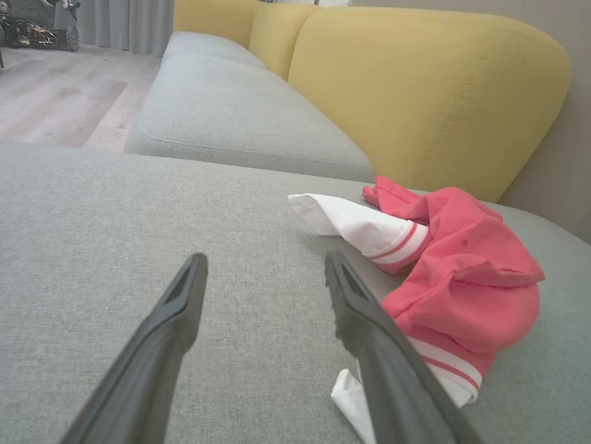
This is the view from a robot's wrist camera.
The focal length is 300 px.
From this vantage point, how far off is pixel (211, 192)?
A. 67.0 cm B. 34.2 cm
B.
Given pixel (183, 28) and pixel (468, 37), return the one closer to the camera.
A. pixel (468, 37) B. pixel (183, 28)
A.
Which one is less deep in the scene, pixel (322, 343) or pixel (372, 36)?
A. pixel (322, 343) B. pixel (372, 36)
A.
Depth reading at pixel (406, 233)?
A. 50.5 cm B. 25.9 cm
B.
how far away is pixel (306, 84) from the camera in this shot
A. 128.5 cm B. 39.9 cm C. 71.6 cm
A.
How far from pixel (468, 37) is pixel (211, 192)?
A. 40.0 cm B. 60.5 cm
B.
